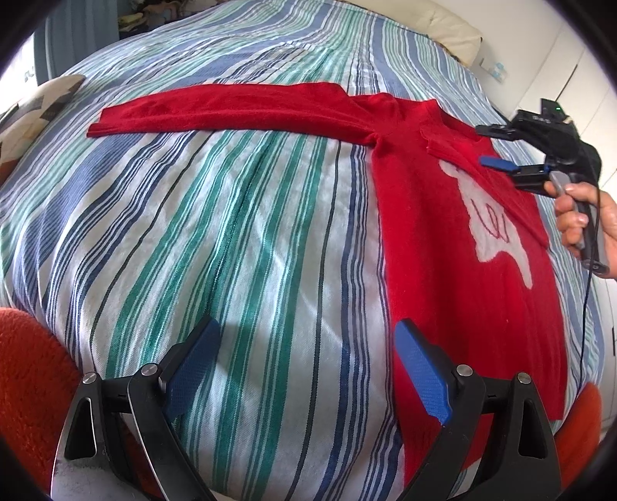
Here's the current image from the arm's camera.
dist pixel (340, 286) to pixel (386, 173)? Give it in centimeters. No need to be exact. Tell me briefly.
Straight-line distance, pixel (340, 286) to pixel (386, 173): 13 centimetres.
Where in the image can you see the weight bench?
I don't see the weight bench anywhere in the frame.
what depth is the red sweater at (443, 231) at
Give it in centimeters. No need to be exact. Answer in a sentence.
From the lens, the red sweater at (443, 231) is about 19 centimetres away.
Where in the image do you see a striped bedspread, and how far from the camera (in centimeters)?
(239, 239), 14 centimetres
